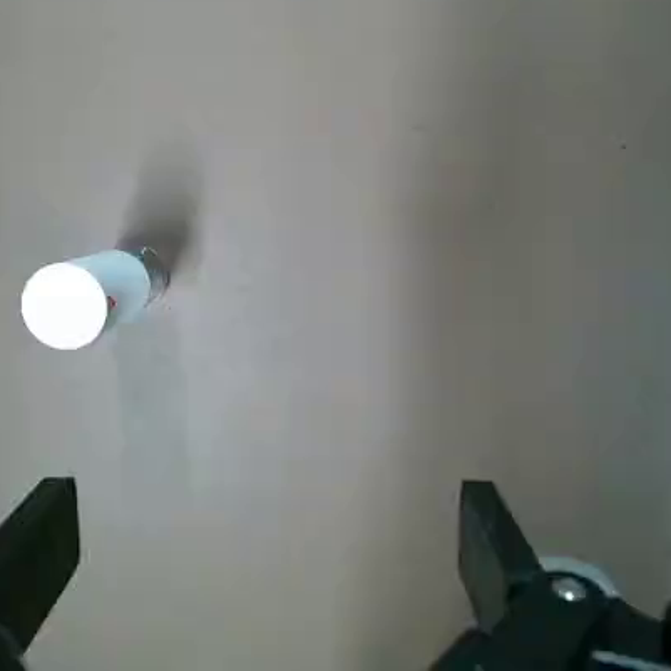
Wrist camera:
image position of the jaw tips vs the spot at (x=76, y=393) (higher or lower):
lower
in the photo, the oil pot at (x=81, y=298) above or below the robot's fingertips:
above
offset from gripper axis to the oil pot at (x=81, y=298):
15.1 cm left and 0.1 cm up
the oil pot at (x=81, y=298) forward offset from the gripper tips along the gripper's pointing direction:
28.6 cm
